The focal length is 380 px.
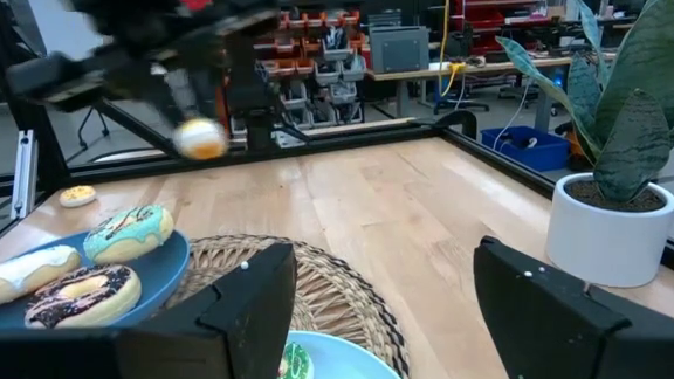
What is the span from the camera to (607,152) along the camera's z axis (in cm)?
30.0

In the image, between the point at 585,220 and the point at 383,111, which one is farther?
the point at 383,111

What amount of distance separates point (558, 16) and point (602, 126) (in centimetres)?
395.4

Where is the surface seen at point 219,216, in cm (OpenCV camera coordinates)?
(-16.0, 3.8, 52.3)

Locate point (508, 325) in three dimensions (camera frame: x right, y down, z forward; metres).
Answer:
(0.039, 0.031, 0.085)

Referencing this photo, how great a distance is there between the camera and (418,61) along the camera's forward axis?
88.55 inches

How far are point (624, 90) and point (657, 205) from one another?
0.123 m

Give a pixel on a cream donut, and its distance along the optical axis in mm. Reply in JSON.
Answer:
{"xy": [19, 271], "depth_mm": 329}

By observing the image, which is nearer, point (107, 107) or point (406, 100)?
point (107, 107)

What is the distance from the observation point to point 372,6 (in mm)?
3418

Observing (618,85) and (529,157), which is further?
(529,157)

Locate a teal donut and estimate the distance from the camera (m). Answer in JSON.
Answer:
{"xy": [130, 232], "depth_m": 0.363}

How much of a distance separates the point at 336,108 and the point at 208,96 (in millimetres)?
2179

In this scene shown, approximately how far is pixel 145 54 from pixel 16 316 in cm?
25.2

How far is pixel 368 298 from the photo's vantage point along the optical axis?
13.41 inches

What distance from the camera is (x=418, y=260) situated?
15.53 inches

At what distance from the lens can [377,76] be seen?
2.254 meters

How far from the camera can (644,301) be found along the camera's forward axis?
0.312 meters

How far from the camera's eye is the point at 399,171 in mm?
630

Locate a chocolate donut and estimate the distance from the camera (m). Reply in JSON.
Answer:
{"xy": [83, 296], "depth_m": 0.315}
